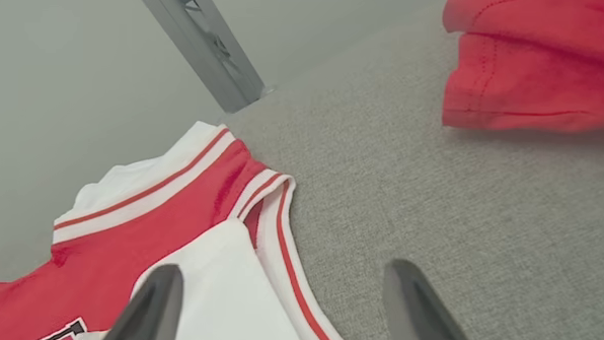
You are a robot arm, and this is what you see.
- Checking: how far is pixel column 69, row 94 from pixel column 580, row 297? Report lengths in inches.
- ~25.0 in
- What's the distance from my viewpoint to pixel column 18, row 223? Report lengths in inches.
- ~28.7 in
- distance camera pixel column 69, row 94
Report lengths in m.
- ~0.641 m
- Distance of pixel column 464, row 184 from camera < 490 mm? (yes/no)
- yes
